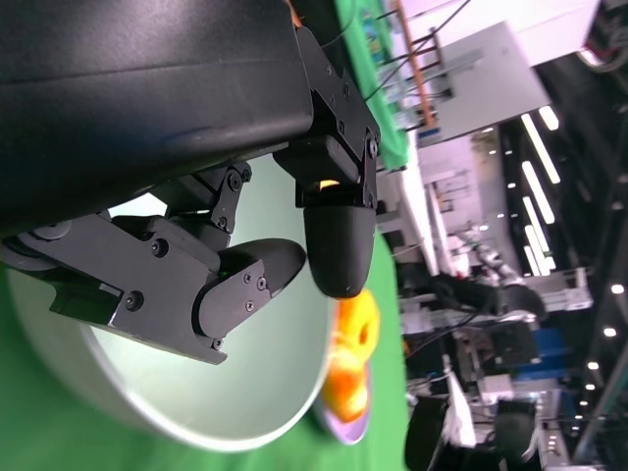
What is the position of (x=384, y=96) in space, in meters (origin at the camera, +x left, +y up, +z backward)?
(-0.164, 0.363, -0.993)

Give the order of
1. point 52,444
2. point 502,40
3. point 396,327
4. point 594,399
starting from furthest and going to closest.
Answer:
point 594,399 > point 502,40 > point 396,327 > point 52,444

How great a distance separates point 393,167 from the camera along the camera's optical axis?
3.677ft

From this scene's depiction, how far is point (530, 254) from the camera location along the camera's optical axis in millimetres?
5820

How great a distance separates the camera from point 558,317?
584.8cm

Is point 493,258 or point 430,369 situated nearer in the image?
point 493,258

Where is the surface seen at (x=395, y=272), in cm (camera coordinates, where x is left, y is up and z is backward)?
(-39.9, -19.1, -204.8)

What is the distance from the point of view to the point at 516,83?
134.6 cm

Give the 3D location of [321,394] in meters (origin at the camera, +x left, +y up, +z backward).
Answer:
(0.000, -0.169, -0.407)

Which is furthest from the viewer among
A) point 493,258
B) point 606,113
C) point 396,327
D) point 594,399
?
point 594,399

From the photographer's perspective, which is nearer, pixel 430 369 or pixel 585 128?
pixel 430 369

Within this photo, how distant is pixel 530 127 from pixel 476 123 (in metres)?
4.989

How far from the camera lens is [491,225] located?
596.1 cm

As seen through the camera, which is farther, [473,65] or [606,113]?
[606,113]

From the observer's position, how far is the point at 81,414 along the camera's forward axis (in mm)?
202

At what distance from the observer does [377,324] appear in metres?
0.558

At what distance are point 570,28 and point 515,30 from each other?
280 mm

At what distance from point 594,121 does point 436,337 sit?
397.4 centimetres

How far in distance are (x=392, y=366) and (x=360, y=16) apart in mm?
809

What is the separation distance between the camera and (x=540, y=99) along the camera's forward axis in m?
1.268

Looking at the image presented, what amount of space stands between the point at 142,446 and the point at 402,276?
1926 millimetres

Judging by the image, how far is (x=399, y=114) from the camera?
1.063m

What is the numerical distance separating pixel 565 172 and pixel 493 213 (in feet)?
3.709
